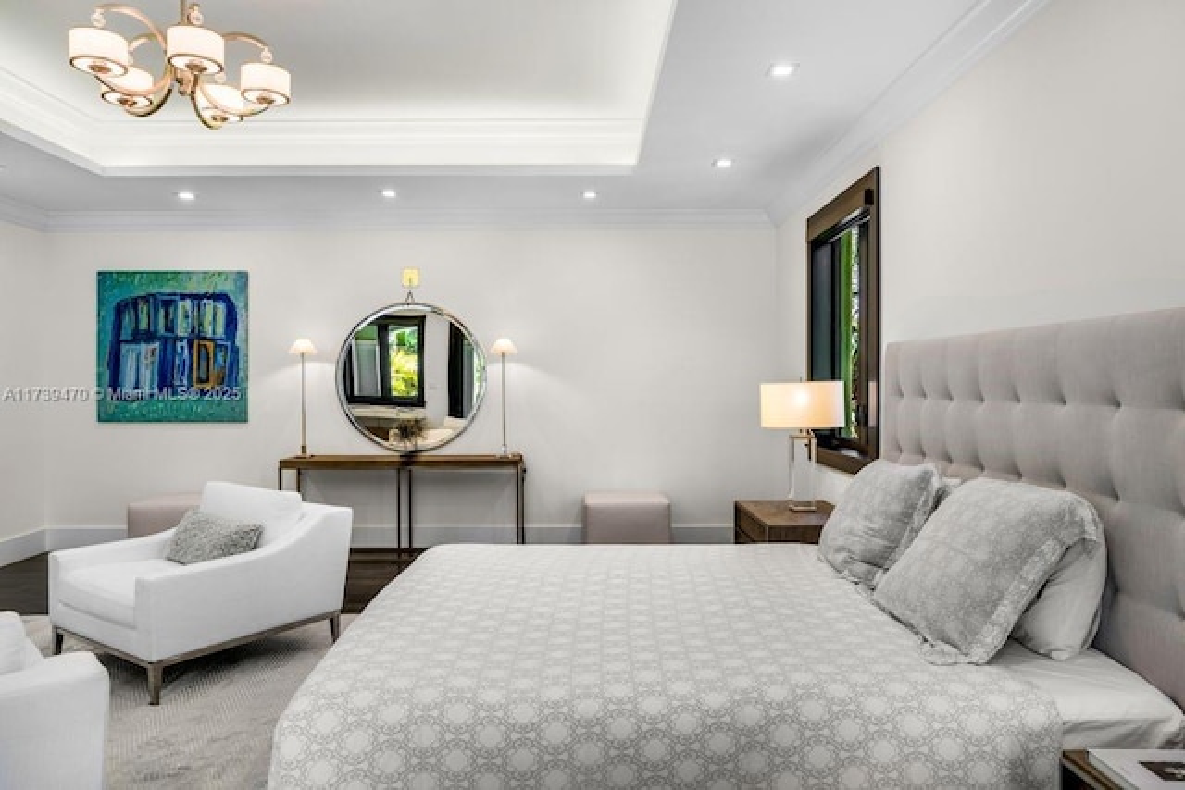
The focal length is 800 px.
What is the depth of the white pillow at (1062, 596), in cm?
187.9
